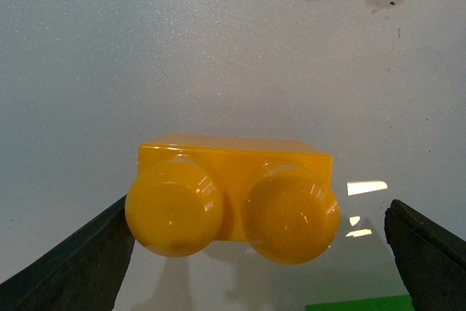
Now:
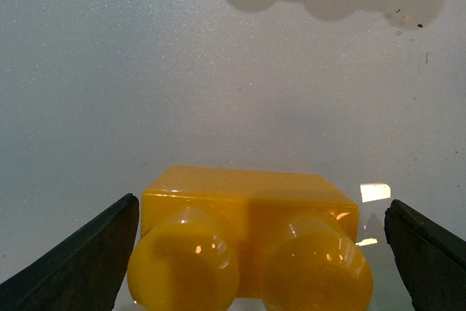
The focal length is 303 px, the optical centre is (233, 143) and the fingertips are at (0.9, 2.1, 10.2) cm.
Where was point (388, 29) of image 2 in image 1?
[364, 7]
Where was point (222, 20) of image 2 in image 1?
[212, 0]
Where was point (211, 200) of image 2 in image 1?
[200, 151]
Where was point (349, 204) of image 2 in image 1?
[323, 155]
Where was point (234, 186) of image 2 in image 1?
[222, 144]
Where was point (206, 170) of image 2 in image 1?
[199, 137]
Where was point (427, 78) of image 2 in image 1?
[400, 51]
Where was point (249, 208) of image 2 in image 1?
[233, 159]
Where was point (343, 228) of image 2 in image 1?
[319, 175]
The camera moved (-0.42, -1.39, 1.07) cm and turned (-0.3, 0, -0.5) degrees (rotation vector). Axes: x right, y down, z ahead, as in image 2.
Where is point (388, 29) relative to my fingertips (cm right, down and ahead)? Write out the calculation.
In image 1: (364, 7)
Lens distortion: small
Corrected for the turn = (364, 7) rotated by (0.3, 0, 0.5) degrees = (366, 6)
Disparity in y = 6 - 29 = -23 px
Pixels from centre = 6 - 143 = -137 px
Depth = (focal length * move down - pixels from centre * move ahead) / disparity = (303 * (-1.39) - (-137) * 1.07) / (-23) = (-421.17 - (-146.59)) / (-23) = -274.58 / (-23) = 11.9 cm
Right of the camera = (x - centre x) * depth / focal length = (388 - 233) * 11.9 / 303 = 6.1 cm
Down from the camera = (y - centre y) * depth / focal length = (29 - 143) * 11.9 / 303 = -4.5 cm
Offset = (right, down, depth) - fingertips = (6.1, -4.5, 11.9) - (0.9, 2.1, 10.2) = (5.2, -6.6, 1.7) cm
Between the fingers? no
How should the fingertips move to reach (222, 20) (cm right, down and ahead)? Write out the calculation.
In image 1: (212, 0)
Lens distortion: small
Corrected for the turn = (212, 0) rotated by (0.3, 0, 0.5) degrees = (213, -2)
Disparity in y = -2 - 20 = -22 px
Pixels from centre = -2 - 143 = -145 px
Depth = (focal length * move down - pixels from centre * move ahead) / disparity = (303 * (-1.39) - (-145) * 1.07) / (-22) = (-421.17 - (-155.15)) / (-22) = -266.02 / (-22) = 12.1 cm
Right of the camera = (x - centre x) * depth / focal length = (222 - 233) * 12.1 / 303 = -0.4 cm
Down from the camera = (y - centre y) * depth / focal length = (20 - 143) * 12.1 / 303 = -4.9 cm
Offset = (right, down, depth) - fingertips = (-0.4, -4.9, 12.1) - (0.9, 2.1, 10.2) = (-1.3, -7.0, 1.9) cm
Between the fingers? no
